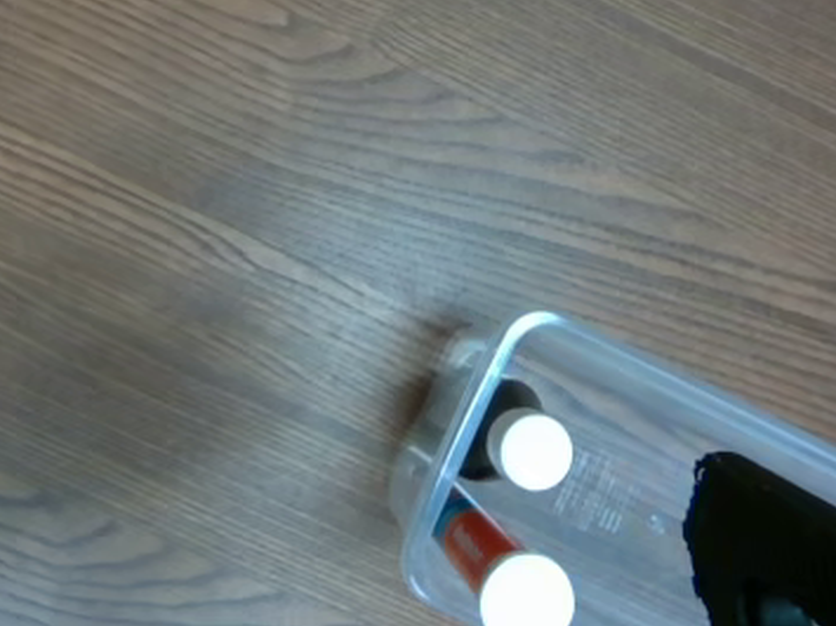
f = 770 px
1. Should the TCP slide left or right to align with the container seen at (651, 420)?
Right.
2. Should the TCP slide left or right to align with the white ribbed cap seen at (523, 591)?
Right.
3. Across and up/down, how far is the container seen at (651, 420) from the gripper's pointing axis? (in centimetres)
Right 18.5 cm and down 22.3 cm.
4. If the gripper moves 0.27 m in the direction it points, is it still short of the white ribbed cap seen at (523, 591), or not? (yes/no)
No.
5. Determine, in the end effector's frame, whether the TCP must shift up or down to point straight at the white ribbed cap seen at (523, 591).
Down.
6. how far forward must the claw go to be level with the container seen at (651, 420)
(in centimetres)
26.2 cm.
